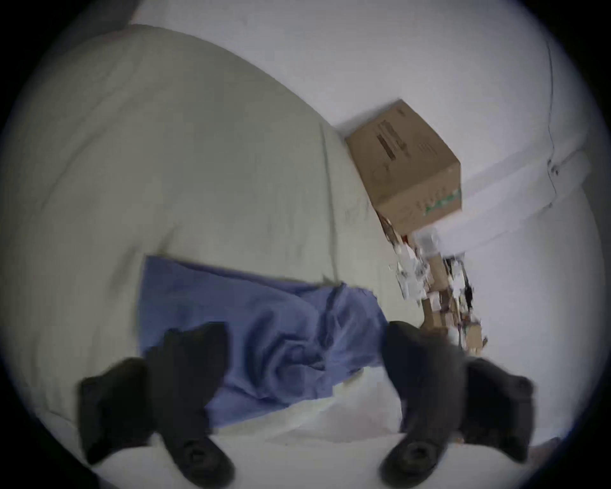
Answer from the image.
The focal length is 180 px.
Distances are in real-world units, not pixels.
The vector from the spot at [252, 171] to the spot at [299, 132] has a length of 345 millimeters.
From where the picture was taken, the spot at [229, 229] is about 220 millimeters away.
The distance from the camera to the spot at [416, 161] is 722 millimeters.
